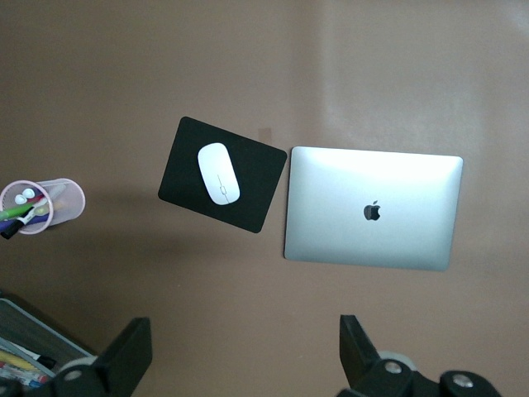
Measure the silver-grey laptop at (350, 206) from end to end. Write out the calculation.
Actual size ≈ 30.4 cm
Opposite edges: (287, 202), (456, 213)
Apparent size = √((456 - 287)² + (213 - 202)²) = 169 px
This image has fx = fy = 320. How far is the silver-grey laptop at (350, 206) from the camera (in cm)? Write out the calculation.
Distance from the camera = focal length · actual size / apparent size = 320 · 30.4 / 169 = 57.6 cm
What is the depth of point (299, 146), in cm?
57.4
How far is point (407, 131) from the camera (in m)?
0.565
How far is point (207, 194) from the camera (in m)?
0.602
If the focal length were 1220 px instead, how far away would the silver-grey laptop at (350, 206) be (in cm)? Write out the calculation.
Distance from the camera = focal length · actual size / apparent size = 1220 · 30.4 / 169 = 219.5 cm
